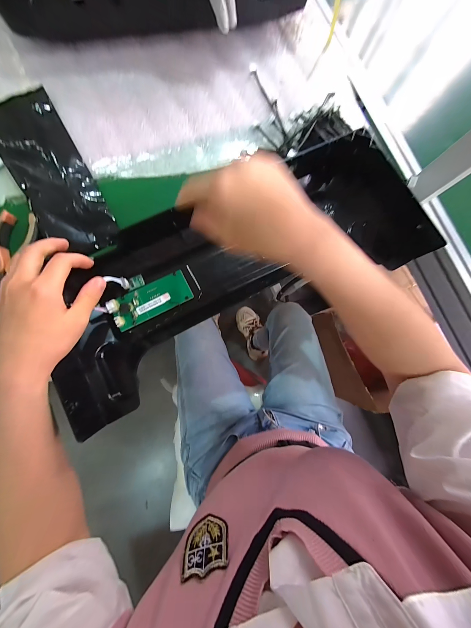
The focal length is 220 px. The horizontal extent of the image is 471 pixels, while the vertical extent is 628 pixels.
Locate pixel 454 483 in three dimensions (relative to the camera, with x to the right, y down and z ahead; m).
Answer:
(0.163, 0.126, 0.165)

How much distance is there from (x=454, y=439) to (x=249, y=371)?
0.829 metres

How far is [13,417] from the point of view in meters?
0.201

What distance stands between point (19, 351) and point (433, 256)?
635mm

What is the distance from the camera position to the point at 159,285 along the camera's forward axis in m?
0.321

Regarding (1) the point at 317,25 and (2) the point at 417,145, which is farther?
(2) the point at 417,145

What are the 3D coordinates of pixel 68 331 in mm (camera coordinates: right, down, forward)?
(-169, 18, 225)

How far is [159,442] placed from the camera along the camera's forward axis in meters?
1.022

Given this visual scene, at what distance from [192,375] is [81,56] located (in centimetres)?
61.2

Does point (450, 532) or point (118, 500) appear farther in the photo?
point (118, 500)

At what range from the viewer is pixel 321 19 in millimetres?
420

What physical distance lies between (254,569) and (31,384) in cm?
24.3

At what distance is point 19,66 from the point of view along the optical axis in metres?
0.359

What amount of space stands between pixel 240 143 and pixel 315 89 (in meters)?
0.182

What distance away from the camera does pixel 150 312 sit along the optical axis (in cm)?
31.4

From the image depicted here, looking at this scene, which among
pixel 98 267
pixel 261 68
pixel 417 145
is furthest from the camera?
pixel 417 145

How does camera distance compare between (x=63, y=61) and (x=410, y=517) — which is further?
(x=63, y=61)

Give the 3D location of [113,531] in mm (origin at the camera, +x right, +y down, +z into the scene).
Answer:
(-470, 836, 857)

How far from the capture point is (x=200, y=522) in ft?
0.753

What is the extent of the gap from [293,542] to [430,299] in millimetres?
509

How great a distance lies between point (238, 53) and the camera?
0.407 m

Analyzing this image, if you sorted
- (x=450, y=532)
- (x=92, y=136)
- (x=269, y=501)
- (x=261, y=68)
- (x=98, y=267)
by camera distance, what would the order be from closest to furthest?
(x=450, y=532) → (x=269, y=501) → (x=98, y=267) → (x=92, y=136) → (x=261, y=68)

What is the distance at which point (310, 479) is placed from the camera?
23.2cm
